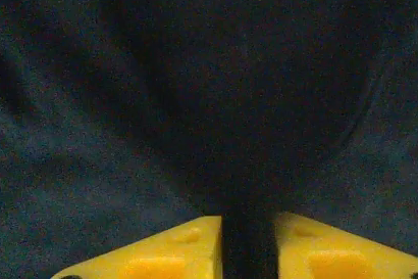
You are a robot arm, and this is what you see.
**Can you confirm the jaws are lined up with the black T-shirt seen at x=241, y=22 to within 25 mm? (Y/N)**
N

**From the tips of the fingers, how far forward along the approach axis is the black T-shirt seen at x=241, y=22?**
45 mm

